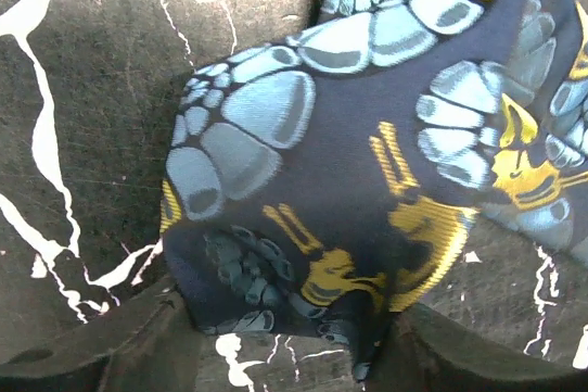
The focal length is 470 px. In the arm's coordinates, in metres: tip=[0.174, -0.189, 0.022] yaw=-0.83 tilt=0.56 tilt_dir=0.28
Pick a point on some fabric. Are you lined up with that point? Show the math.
Fabric: pixel (455, 106)
Where the gripper would land: (278, 270)
Offset right in the picture ~ 0.023 m
Offset up in the picture ~ 0.058 m
Picture right, in the arm's axes = (cos(yaw), sin(yaw)) = (cos(-0.83), sin(-0.83)) = (0.675, -0.738)
Picture up, in the arm's axes = (-sin(yaw), cos(yaw)) = (0.738, 0.675)
Move = offset right * picture right + offset up * picture up = 0.023 * (0.675, -0.738) + 0.058 * (0.738, 0.675) = (0.058, 0.022) m
New position = tip + move = (0.174, -0.189) + (0.058, 0.022) = (0.232, -0.167) m
Length of the move = sqrt(0.058**2 + 0.022**2) = 0.062 m
Lined up (within 0.02 m)? 0.062 >= 0.02, so no
